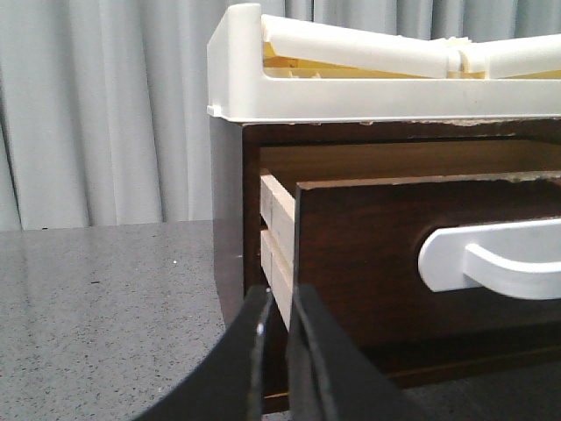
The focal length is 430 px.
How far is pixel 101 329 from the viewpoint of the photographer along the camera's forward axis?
0.444 meters

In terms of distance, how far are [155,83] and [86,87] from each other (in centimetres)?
11.4

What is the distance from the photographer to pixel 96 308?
48.9 centimetres

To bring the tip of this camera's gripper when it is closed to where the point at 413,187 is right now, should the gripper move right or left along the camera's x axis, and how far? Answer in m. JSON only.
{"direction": "right", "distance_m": 0.058}

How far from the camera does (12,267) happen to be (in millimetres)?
609

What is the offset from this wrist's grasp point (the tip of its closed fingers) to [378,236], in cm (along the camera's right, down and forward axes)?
(4.3, -1.4, 7.3)

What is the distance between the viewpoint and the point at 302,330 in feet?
0.291

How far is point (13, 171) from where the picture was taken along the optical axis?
2.438 feet

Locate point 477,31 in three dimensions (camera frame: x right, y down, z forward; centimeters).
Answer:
(41.7, -34.4, 92.7)

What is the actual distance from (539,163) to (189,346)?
349mm

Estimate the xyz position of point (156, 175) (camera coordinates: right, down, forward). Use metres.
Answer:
(-0.230, -0.031, 0.798)

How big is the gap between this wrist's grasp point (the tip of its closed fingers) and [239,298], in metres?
0.211

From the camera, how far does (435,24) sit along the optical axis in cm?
87.7

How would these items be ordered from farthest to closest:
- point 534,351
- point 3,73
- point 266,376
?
point 3,73 → point 534,351 → point 266,376

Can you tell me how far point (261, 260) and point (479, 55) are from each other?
0.213 metres

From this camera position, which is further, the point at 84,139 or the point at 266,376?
the point at 84,139

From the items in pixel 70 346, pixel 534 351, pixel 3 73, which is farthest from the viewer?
pixel 3 73

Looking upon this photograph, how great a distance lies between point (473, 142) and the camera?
32.5cm

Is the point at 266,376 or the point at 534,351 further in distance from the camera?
the point at 534,351

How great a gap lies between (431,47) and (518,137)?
0.095 meters

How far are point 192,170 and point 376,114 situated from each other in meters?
0.554

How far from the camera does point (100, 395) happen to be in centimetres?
34.6

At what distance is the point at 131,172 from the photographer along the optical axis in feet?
2.552

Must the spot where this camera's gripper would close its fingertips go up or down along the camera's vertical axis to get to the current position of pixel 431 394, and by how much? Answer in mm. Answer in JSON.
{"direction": "down", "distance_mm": 125}

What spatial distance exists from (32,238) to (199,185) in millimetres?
287

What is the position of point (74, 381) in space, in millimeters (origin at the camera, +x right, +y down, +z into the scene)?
(-171, 157, 362)
